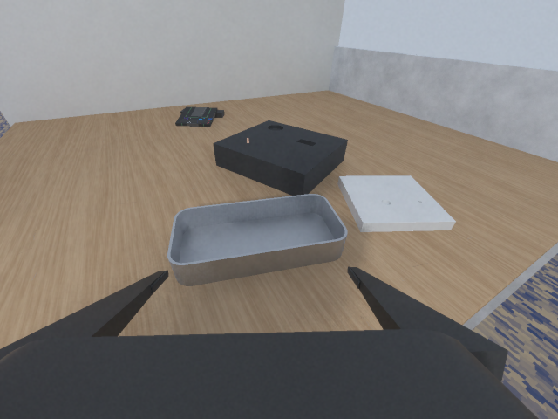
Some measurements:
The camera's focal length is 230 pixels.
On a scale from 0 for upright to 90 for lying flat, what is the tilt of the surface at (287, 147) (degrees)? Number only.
90
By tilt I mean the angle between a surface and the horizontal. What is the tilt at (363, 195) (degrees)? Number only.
0
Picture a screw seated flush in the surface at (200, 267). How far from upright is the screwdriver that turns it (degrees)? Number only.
89
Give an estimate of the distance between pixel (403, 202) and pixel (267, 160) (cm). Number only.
22
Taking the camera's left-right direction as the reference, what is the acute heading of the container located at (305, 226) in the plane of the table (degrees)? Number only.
13
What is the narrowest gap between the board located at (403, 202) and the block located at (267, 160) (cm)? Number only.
3
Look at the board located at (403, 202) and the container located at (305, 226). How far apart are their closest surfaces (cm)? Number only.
4
